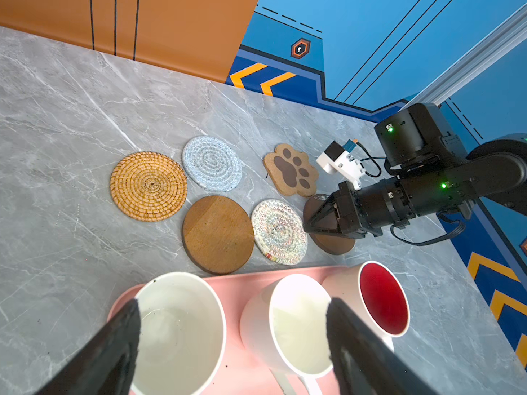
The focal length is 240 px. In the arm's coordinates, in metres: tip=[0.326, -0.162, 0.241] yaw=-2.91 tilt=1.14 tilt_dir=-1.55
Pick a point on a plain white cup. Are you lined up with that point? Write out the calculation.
Plain white cup: at (182, 340)
Where the gripper would land if lowered straight down: (149, 346)
Offset right in the picture ≈ 0.031 m
Offset up in the picture ≈ 0.005 m
Picture right, in the arm's axes = (cos(yaw), sin(yaw)) = (cos(-2.91), sin(-2.91)) = (-0.973, -0.230)
Picture up, in the arm's axes = (-sin(yaw), cos(yaw)) = (0.230, -0.973)
Move = offset right × picture right + offset up × picture up = 0.031 × (-0.973, -0.230) + 0.005 × (0.230, -0.973) = (-0.029, -0.012) m
New position = tip + move = (0.326, -0.162) + (-0.029, -0.012) = (0.297, -0.174) m
Distance to move = √((-0.029)² + (-0.012)²) = 0.031 m
Lined up (within 0.02 m)? 0.031 ≥ 0.02, so no
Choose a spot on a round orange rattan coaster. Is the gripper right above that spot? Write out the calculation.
Round orange rattan coaster: at (148, 187)
Where the gripper would land if lowered straight down: (149, 346)
Offset right in the picture ≈ -0.035 m
Offset up in the picture ≈ 0.179 m
Picture right, in the arm's axes = (cos(yaw), sin(yaw)) = (cos(-2.91), sin(-2.91)) = (-0.973, -0.230)
Picture up, in the arm's axes = (-sin(yaw), cos(yaw)) = (0.230, -0.973)
Move = offset right × picture right + offset up × picture up = -0.035 × (-0.973, -0.230) + 0.179 × (0.230, -0.973) = (0.075, -0.166) m
New position = tip + move = (0.326, -0.162) + (0.075, -0.166) = (0.401, -0.328) m
Distance to move = √(0.075² + (-0.166)²) = 0.182 m
Lined up (within 0.02 m)? 0.182 ≥ 0.02, so no
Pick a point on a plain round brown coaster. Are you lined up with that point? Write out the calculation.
Plain round brown coaster: at (218, 227)
Where the gripper would land if lowered straight down: (149, 346)
Offset right in the picture ≈ 0.071 m
Offset up in the picture ≈ 0.135 m
Picture right, in the arm's axes = (cos(yaw), sin(yaw)) = (cos(-2.91), sin(-2.91)) = (-0.973, -0.230)
Picture up, in the arm's axes = (-sin(yaw), cos(yaw)) = (0.230, -0.973)
Move = offset right × picture right + offset up × picture up = 0.071 × (-0.973, -0.230) + 0.135 × (0.230, -0.973) = (-0.038, -0.148) m
New position = tip + move = (0.326, -0.162) + (-0.038, -0.148) = (0.288, -0.310) m
Distance to move = √((-0.038)² + (-0.148)²) = 0.153 m
Lined up (within 0.02 m)? 0.153 ≥ 0.02, so no
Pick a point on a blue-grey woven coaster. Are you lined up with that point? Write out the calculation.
Blue-grey woven coaster: at (211, 160)
Where the gripper would land if lowered straight down: (149, 346)
Offset right in the picture ≈ 0.055 m
Offset up in the picture ≈ 0.251 m
Picture right, in the arm's axes = (cos(yaw), sin(yaw)) = (cos(-2.91), sin(-2.91)) = (-0.973, -0.230)
Picture up, in the arm's axes = (-sin(yaw), cos(yaw)) = (0.230, -0.973)
Move = offset right × picture right + offset up × picture up = 0.055 × (-0.973, -0.230) + 0.251 × (0.230, -0.973) = (0.004, -0.257) m
New position = tip + move = (0.326, -0.162) + (0.004, -0.257) = (0.330, -0.419) m
Distance to move = √(0.004² + (-0.257)²) = 0.257 m
Lined up (within 0.02 m)? 0.257 ≥ 0.02, so no
